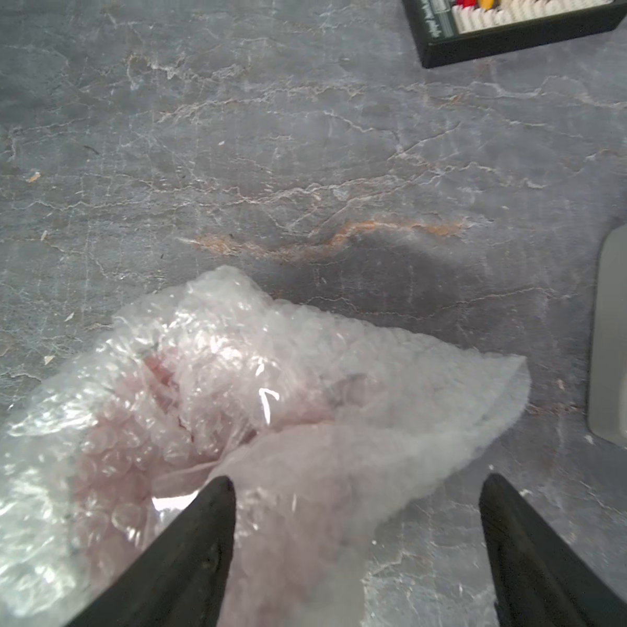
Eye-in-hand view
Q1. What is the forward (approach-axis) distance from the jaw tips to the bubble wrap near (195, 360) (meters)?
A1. 0.030

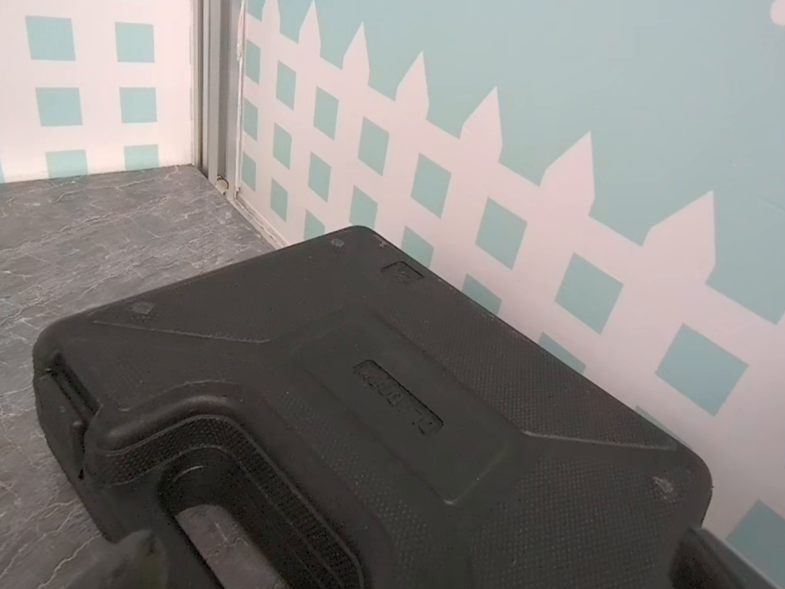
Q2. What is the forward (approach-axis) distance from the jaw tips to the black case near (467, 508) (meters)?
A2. 0.066

